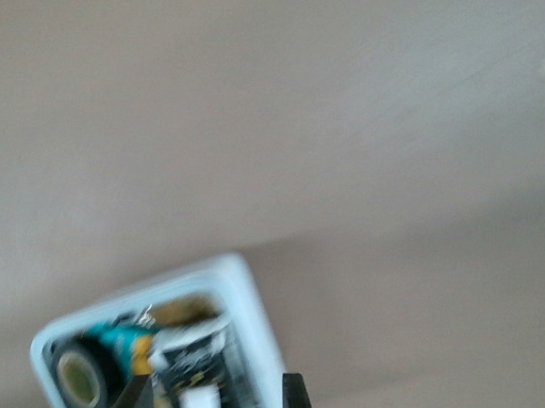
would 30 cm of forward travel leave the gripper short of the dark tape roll No.
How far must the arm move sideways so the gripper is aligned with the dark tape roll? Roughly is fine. Left: 9 cm.
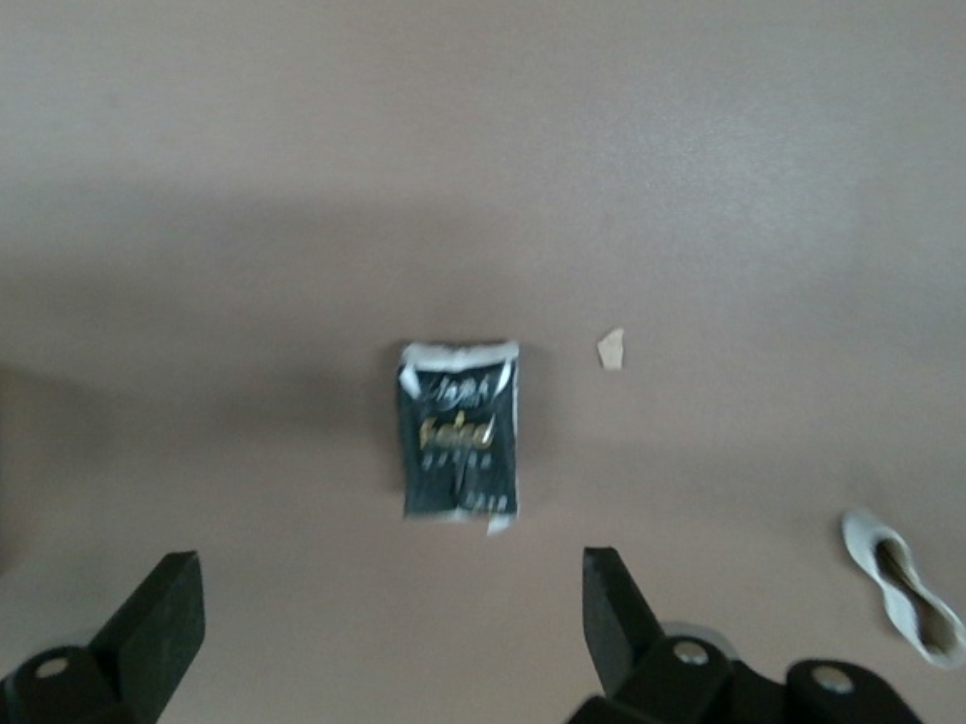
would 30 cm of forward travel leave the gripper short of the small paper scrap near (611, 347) No.
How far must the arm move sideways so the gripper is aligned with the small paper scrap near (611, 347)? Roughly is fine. Right: 9 cm.
